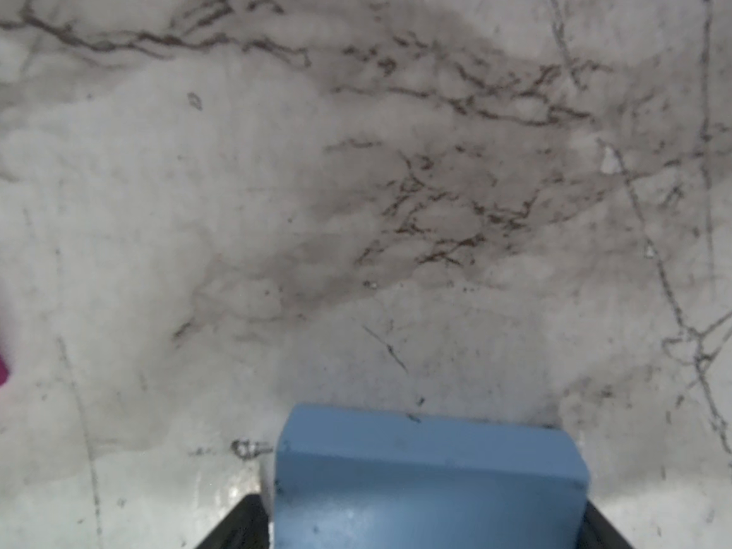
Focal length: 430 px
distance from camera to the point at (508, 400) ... 8.9 cm
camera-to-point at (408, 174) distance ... 8.1 cm
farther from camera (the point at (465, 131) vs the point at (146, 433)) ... the point at (146, 433)
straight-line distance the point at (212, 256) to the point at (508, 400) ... 6.8 cm
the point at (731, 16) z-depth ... 6.8 cm
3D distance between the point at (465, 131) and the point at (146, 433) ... 9.1 cm
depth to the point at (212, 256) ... 8.9 cm
